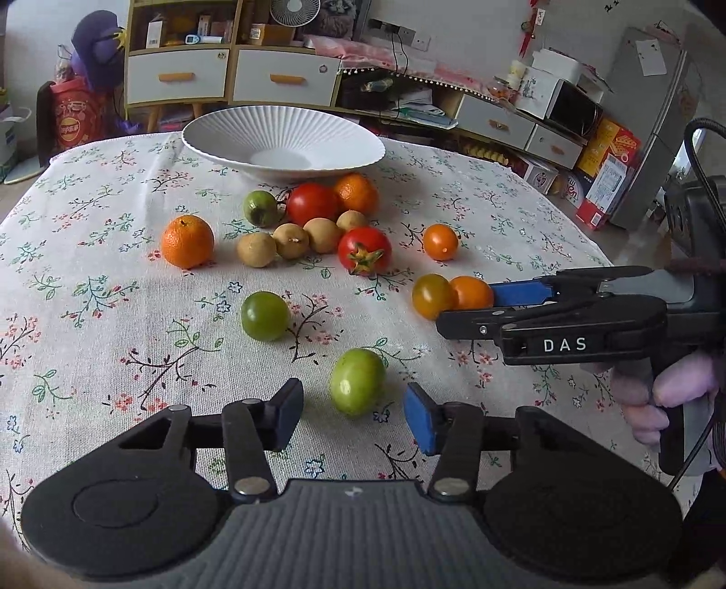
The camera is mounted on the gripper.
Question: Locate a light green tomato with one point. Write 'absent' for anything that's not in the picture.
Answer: column 357, row 382

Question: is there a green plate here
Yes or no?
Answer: no

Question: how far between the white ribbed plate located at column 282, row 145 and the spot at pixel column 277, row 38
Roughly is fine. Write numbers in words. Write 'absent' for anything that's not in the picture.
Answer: ninety centimetres

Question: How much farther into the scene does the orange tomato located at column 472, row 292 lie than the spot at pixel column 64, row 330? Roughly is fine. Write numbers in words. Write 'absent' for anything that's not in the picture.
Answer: seven centimetres

